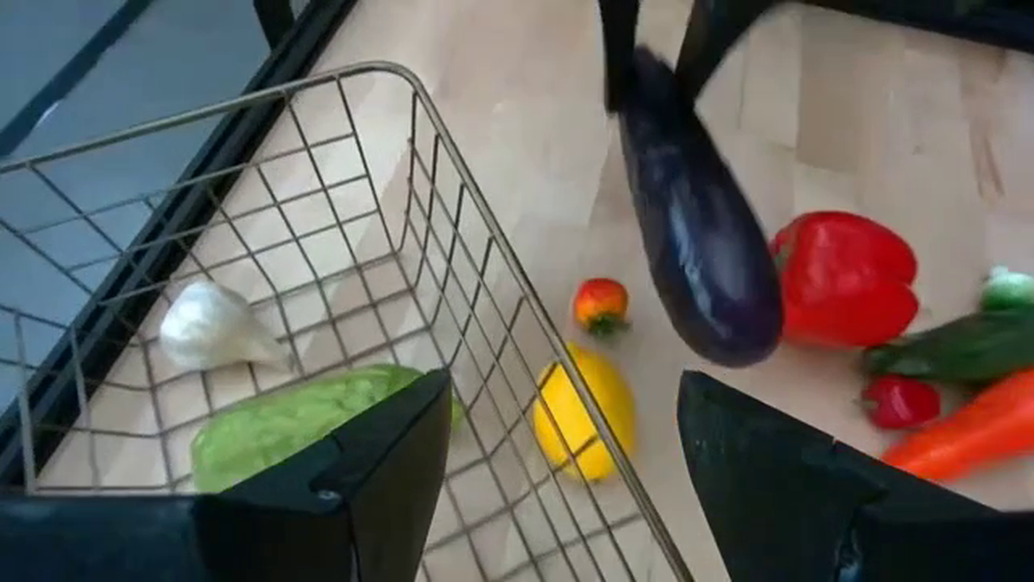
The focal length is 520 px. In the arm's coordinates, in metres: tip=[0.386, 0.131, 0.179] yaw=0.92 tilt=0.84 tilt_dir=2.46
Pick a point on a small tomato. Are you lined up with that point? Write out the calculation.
Small tomato: at (601, 303)
Spot straight below the gripper: (528, 499)
Gap right in the image ≈ 0.041 m
Gap up in the image ≈ 0.102 m
Image right, in the arm's axes = (cos(yaw), sin(yaw)) = (cos(0.92), sin(0.92)) = (0.606, 0.796)
Image up, in the arm's axes = (-sin(yaw), cos(yaw)) = (-0.796, 0.606)
Move = gap right * image right + gap up * image up = 0.041 * (0.606, 0.796) + 0.102 * (-0.796, 0.606) = (-0.056, 0.094) m
Target = tip + move = (0.386, 0.131) + (-0.056, 0.094) = (0.330, 0.225) m
Distance to move = sqrt((-0.056)^2 + 0.094^2) = 0.109 m
Lined up (within 0.02 m)? 0.109 >= 0.02, so no
